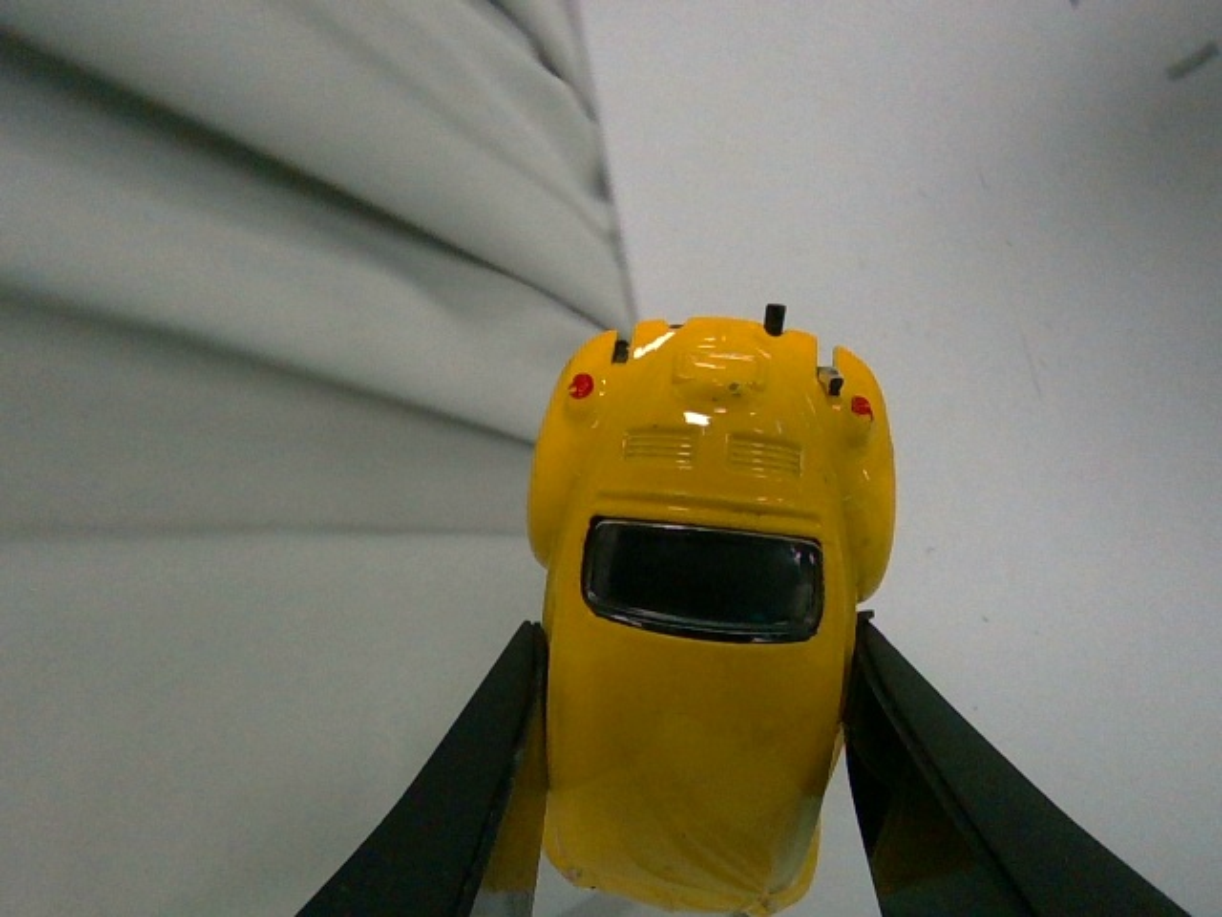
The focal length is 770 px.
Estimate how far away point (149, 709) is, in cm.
14.5
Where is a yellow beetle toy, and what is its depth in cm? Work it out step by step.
Pixel: (697, 633)
Opposite edges: (545, 610), (854, 610)
Size in the image = 854 − 545 = 309 px
Real size ≈ 3.5 cm
Distance from the camera = focal length × real size / size in the image = 770 × 3.5 / 309 = 8.7 cm
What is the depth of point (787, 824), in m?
0.087
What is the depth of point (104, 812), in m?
0.133
